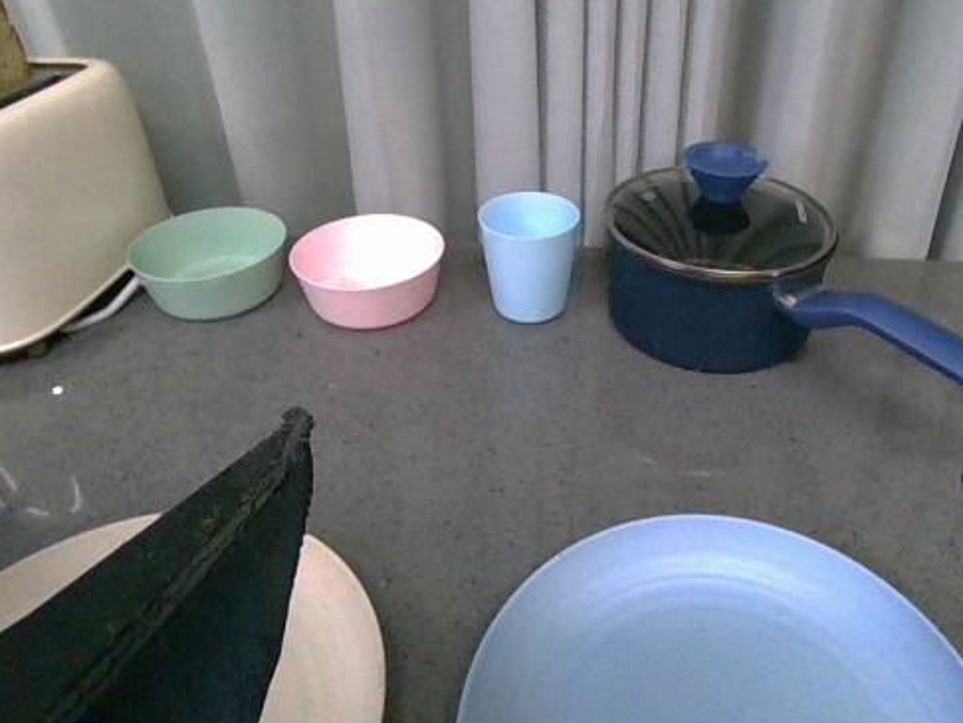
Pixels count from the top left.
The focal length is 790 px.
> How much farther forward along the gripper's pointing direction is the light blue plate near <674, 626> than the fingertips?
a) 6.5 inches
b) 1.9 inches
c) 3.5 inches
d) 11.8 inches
a) 6.5 inches
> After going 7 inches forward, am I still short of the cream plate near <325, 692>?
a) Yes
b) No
b) No
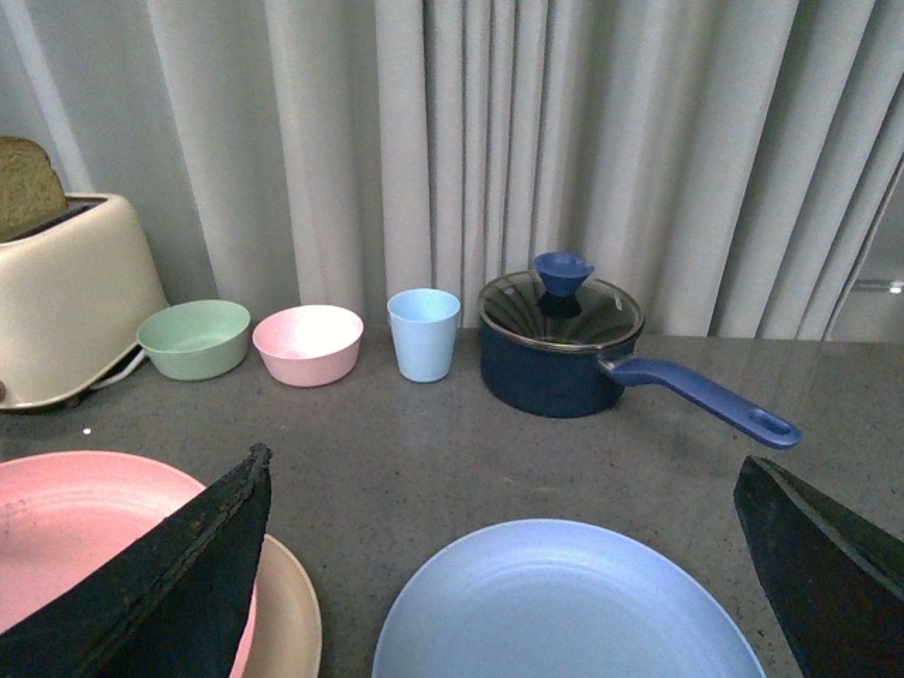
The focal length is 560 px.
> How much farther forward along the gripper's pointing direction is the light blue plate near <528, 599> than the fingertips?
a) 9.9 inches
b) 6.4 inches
b) 6.4 inches
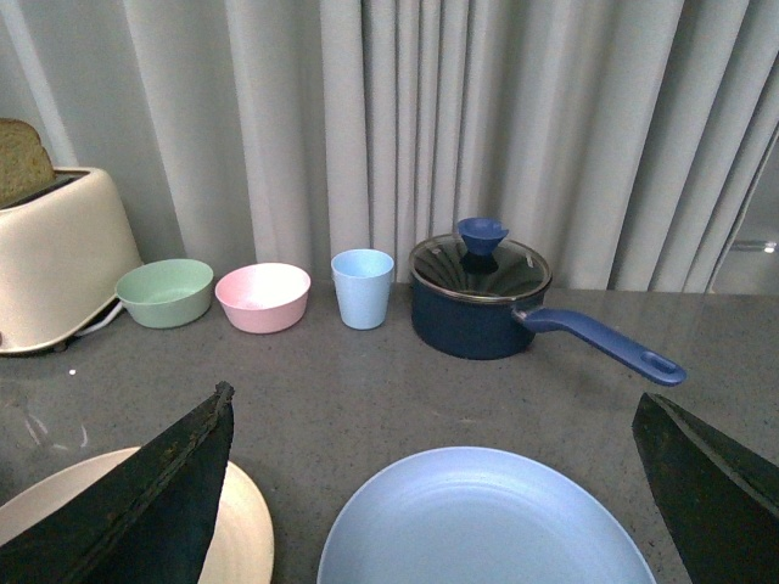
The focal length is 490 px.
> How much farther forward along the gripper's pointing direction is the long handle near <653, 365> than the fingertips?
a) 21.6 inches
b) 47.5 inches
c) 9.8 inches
c) 9.8 inches
